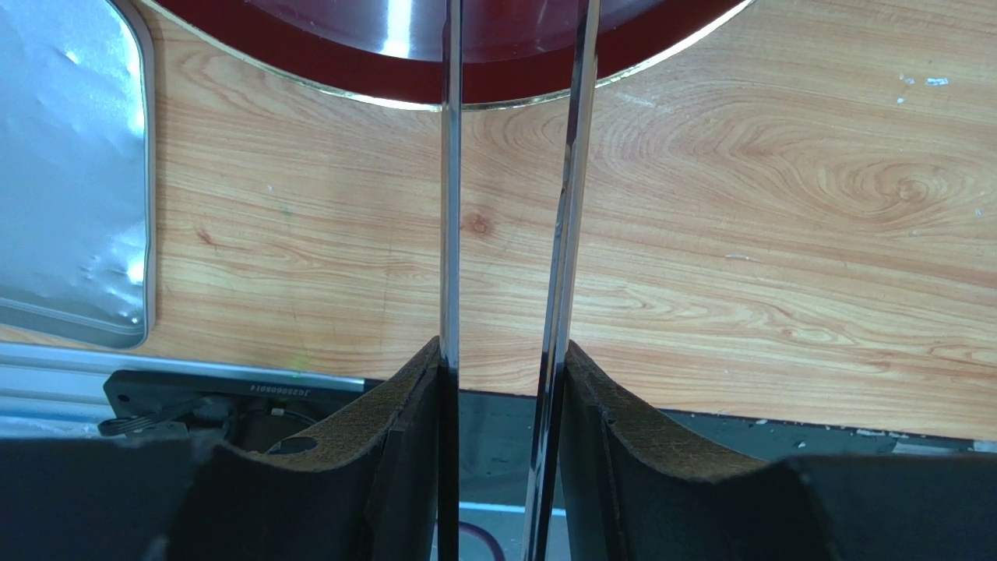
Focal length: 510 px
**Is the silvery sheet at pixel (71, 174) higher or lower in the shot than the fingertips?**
Higher

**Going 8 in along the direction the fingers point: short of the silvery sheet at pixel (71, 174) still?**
No

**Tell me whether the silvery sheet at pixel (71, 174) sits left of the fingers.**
Yes

